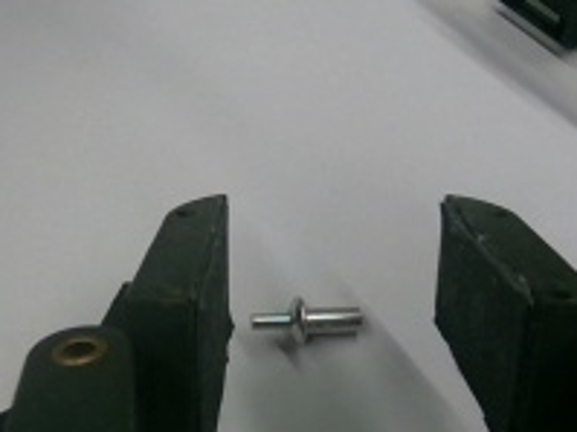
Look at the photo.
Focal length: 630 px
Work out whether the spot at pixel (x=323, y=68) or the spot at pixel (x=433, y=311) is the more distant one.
The spot at pixel (x=323, y=68).
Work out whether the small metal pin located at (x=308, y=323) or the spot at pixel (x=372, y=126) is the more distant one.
The spot at pixel (x=372, y=126).
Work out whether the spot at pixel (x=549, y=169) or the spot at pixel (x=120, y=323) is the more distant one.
The spot at pixel (x=549, y=169).
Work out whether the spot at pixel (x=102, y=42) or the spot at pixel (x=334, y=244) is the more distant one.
The spot at pixel (x=102, y=42).
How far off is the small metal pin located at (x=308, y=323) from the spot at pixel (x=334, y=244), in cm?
2.2 centimetres.
